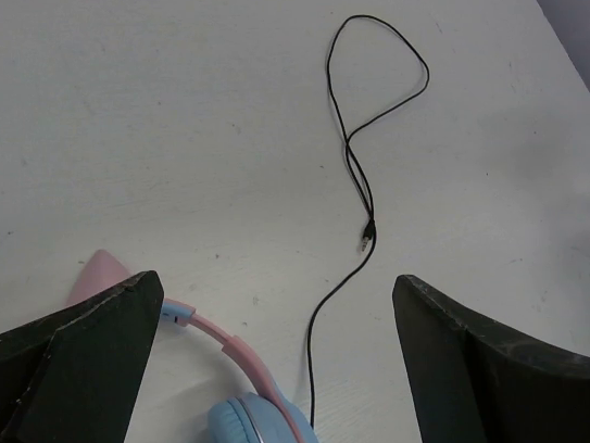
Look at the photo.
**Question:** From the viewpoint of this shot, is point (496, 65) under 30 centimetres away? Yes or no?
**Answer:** No.

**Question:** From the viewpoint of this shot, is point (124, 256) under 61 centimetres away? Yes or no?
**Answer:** Yes.

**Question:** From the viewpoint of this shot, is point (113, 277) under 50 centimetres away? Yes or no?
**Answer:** Yes.

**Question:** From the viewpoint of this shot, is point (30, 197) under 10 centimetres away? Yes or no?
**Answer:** No.

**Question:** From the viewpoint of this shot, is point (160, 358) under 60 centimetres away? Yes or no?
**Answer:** Yes.

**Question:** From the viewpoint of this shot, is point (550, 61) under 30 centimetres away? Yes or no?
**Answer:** No.

